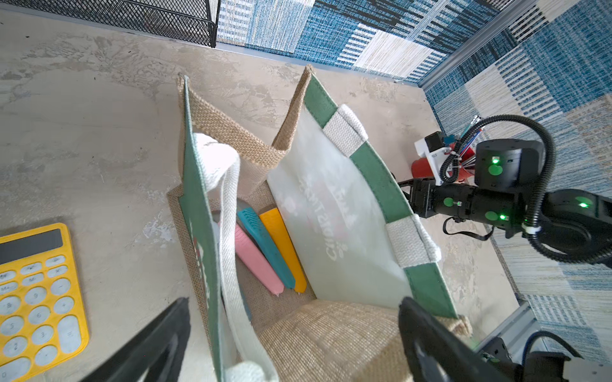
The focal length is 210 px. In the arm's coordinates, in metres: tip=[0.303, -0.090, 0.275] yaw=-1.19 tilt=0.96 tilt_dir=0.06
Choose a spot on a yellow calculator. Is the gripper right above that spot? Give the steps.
Yellow calculator: at (43, 325)
Going straight down, the gripper lands at: (224, 293)
Error right in the picture ≈ -0.181 m
Error up in the picture ≈ -0.027 m
Picture right, in the arm's axes = (cos(yaw), sin(yaw)) = (cos(-1.19), sin(-1.19)) = (0.372, -0.928)
Picture up, in the arm's axes = (-sin(yaw), cos(yaw)) = (0.928, 0.372)
Move = error right * picture right + error up * picture up = -0.181 * (0.372, -0.928) + (-0.027) * (0.928, 0.372) = (-0.092, 0.158) m
Target = tip + move = (0.303, -0.090) + (-0.092, 0.158) = (0.211, 0.068) m
Length of the move = sqrt((-0.092)^2 + 0.158^2) = 0.183 m
Lined up (within 0.02 m)? 0.183 >= 0.02, so no
